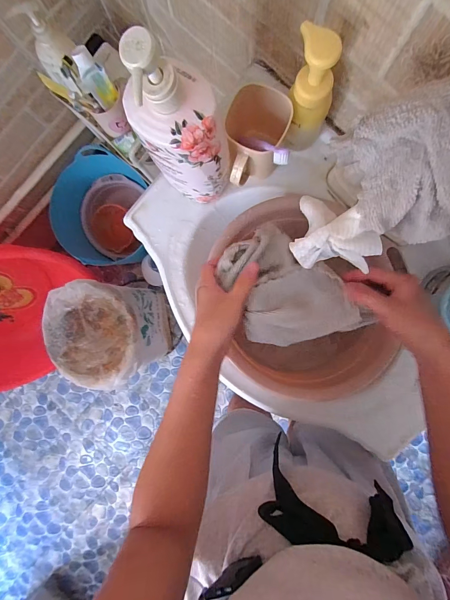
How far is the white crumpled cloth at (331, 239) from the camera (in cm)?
26.1
